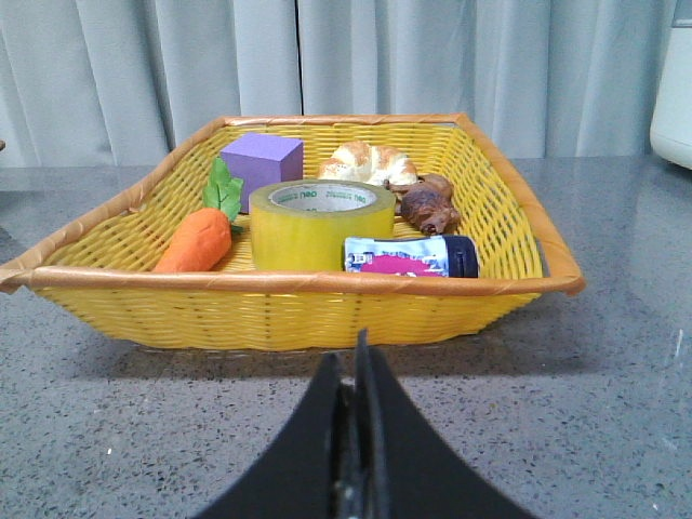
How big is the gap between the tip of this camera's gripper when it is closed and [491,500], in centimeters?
5.5

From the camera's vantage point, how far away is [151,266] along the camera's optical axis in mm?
378

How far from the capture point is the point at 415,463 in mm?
72

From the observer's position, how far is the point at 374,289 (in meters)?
0.252

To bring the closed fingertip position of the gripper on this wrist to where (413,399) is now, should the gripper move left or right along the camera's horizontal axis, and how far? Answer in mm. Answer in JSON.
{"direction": "right", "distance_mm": 33}

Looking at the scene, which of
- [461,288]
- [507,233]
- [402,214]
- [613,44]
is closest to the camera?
[461,288]

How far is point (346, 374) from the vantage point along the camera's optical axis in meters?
0.100

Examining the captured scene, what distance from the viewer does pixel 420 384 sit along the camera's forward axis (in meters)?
0.280

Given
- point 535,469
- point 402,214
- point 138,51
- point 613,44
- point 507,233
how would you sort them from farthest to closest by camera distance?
point 138,51, point 613,44, point 402,214, point 507,233, point 535,469

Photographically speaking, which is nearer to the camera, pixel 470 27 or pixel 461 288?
pixel 461 288

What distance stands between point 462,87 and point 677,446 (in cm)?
56.9

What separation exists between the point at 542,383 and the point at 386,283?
10.2cm

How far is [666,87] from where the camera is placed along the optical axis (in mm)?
618

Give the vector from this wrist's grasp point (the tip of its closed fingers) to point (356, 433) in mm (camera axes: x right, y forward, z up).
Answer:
(0, -17, -3)

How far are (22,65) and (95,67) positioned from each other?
10.7cm

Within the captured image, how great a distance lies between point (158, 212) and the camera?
0.432 meters

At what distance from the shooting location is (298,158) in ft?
1.696

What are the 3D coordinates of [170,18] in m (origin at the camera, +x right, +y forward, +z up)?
(-0.226, 0.703, 0.299)

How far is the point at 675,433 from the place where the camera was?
0.796 ft

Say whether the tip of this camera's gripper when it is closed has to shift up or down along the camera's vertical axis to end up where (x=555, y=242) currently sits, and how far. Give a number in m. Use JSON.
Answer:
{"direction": "up", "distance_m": 0.034}

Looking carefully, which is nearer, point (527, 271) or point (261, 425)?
point (261, 425)

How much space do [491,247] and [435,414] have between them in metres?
0.141

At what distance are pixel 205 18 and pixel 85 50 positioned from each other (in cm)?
17.2

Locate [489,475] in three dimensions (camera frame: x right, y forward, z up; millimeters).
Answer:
(61, 224, -95)

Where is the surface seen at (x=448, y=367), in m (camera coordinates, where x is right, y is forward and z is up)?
(0.058, 0.293, -0.066)

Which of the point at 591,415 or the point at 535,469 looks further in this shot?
the point at 591,415

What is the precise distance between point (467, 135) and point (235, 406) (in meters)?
0.370
